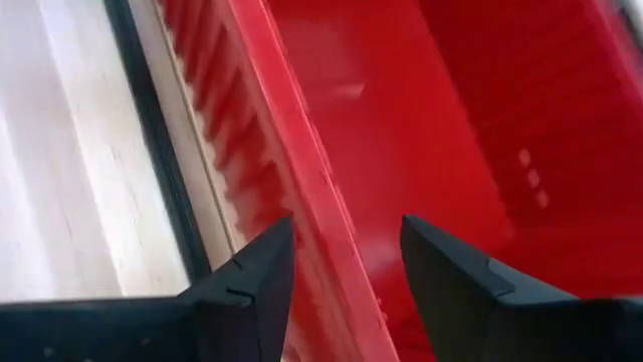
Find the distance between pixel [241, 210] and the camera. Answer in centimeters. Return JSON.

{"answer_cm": 30.4}

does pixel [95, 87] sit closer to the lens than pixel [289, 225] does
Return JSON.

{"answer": false}

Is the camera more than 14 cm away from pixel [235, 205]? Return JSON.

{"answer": true}

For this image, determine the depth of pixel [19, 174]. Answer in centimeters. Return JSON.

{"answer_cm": 26.8}

